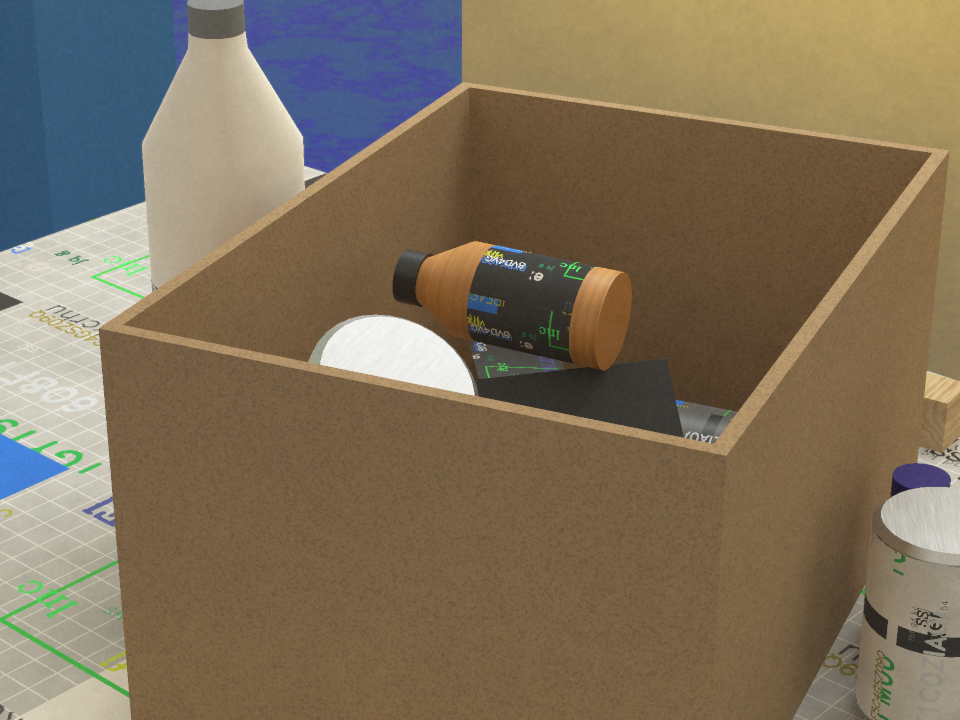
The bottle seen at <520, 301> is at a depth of 110 cm.
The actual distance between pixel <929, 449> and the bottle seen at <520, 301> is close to 36 cm.
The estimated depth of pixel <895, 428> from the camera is 118 cm.
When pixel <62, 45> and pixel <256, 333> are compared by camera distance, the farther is pixel <62, 45>.
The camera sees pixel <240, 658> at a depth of 100 cm.
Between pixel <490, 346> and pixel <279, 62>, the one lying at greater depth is pixel <279, 62>.
